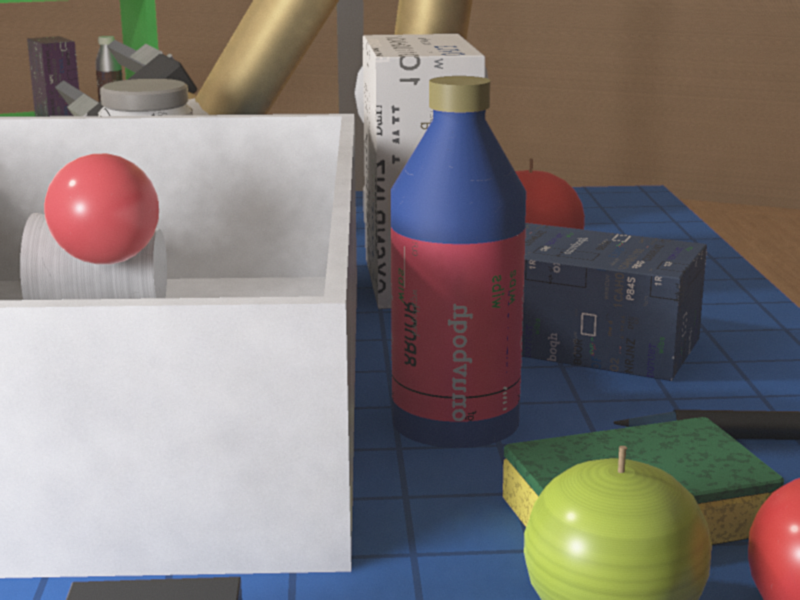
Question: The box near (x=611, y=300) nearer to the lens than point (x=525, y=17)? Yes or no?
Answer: yes

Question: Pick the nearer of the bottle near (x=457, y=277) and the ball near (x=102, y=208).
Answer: the bottle

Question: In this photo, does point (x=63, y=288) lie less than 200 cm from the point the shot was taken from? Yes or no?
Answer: yes

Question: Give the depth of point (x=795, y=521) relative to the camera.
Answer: 45 cm

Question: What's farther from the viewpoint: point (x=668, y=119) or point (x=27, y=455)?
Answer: point (x=668, y=119)

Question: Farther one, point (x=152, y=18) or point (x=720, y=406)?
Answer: point (x=152, y=18)

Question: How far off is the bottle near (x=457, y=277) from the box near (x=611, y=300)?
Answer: 15 cm

